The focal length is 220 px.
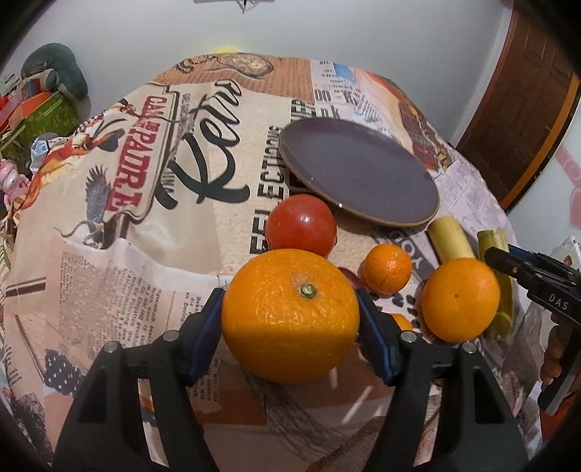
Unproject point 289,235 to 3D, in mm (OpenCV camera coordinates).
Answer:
(-1, 1, 138)

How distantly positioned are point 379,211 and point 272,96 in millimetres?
283

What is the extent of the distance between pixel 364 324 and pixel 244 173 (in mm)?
170

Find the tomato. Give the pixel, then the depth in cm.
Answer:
[300, 224], 13.8 cm

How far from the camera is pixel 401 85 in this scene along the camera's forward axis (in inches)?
46.89

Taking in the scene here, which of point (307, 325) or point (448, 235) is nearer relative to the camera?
point (307, 325)

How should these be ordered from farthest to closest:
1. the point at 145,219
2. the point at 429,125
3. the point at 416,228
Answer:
1. the point at 429,125
2. the point at 416,228
3. the point at 145,219

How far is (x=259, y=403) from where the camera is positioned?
0.096m

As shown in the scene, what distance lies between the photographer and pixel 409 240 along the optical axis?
19.0cm

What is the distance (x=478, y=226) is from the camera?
0.755 feet

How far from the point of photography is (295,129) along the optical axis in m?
0.244

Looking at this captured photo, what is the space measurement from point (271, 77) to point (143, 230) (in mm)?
403

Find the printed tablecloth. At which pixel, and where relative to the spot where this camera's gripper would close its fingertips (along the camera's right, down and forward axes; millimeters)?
(163, 232), offset (-99, -36, 23)

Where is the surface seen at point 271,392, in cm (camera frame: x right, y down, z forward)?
(-1.1, 8.8, 10.1)

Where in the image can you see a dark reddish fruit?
(350, 277)

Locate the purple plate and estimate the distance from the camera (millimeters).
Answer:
(360,172), 233 millimeters

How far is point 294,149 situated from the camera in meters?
0.221

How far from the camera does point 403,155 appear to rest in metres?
0.268

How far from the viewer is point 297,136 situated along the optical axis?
9.40 inches

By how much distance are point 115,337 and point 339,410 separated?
0.442ft

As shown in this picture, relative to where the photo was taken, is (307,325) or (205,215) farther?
(205,215)
